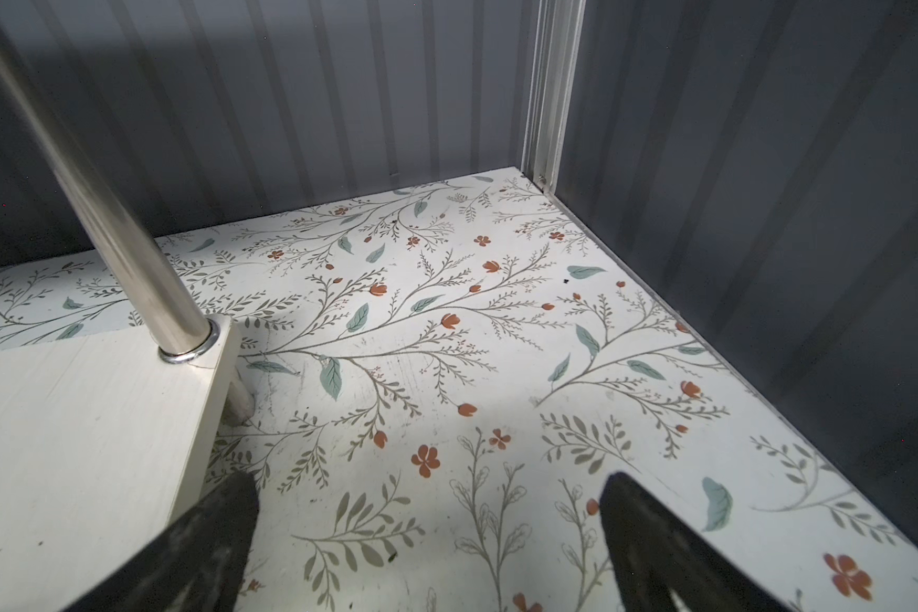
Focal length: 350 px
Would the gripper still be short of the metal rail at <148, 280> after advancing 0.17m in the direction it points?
no

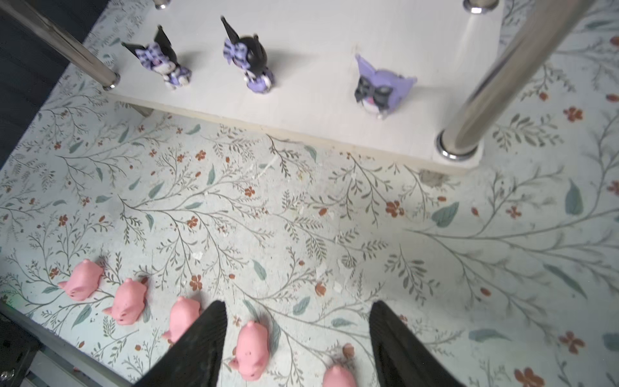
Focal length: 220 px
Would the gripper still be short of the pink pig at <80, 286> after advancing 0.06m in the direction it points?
yes

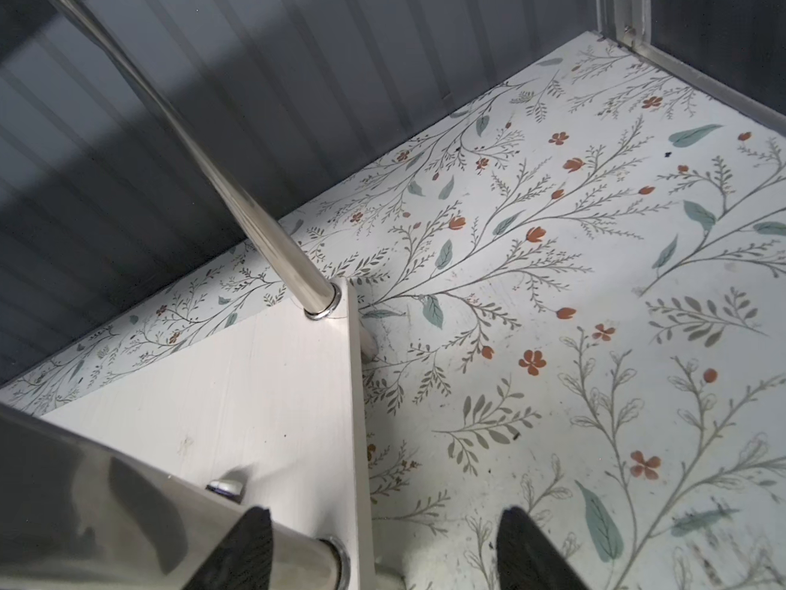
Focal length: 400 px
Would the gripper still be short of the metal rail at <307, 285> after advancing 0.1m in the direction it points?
yes

